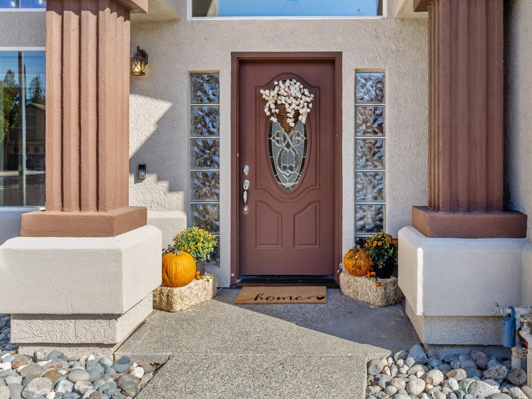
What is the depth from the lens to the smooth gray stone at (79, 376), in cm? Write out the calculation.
Edges: (66, 376), (89, 375)
Actual size parallel to the image plane ≈ 16.5 cm
Size in the image = sqrt((89 - 66)^2 + (376 - 375)^2) = 23 px
Focal length ≈ 450 px
Depth = focal length * actual size / size in the image = 450 * 16.5 / 23 = 322.8 cm
